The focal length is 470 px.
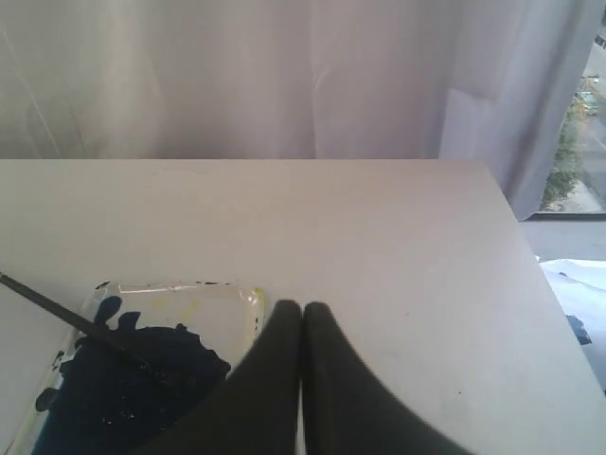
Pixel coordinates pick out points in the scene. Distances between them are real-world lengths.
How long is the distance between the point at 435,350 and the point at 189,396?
9.81 inches

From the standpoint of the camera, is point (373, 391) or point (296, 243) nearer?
point (373, 391)

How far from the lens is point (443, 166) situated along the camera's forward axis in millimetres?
735

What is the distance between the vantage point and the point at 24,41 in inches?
27.01

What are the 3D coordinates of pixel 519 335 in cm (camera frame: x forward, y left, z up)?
(49.3, -22.8, -13.6)

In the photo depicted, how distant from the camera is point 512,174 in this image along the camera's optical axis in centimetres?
78.3

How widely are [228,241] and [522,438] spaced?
0.385 m

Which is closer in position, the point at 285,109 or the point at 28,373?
the point at 28,373

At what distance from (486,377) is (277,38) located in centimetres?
50.3

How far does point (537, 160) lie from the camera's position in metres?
0.747

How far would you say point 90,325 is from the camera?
1.671ft

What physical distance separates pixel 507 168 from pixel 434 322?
1.256 feet

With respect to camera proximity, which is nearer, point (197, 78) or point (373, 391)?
point (373, 391)

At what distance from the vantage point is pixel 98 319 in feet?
1.693

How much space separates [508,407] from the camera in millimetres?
436

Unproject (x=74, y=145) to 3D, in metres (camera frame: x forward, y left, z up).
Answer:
(0.800, 0.386, 0.102)

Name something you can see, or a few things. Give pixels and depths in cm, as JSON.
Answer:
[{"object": "tray", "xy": [212, 313], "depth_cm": 52.5}, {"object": "brush", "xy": [67, 318], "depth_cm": 51.7}]

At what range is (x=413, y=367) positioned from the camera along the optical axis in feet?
1.565
